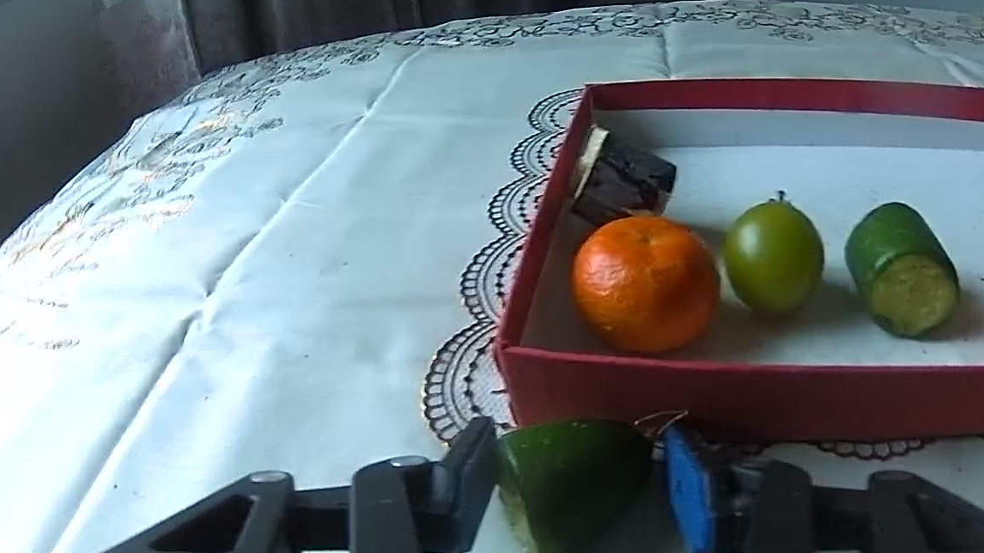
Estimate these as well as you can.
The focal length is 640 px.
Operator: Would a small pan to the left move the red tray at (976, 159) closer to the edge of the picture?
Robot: Yes.
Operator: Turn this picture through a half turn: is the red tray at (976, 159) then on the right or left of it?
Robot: Left.
